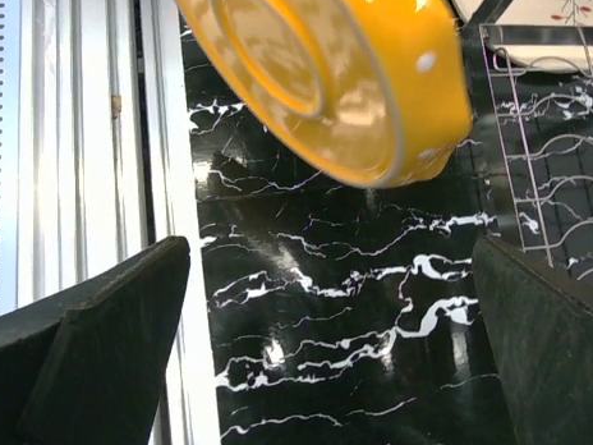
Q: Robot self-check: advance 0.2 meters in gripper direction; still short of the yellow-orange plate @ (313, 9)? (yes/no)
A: No
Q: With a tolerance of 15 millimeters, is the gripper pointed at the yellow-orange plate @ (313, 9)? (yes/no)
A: No
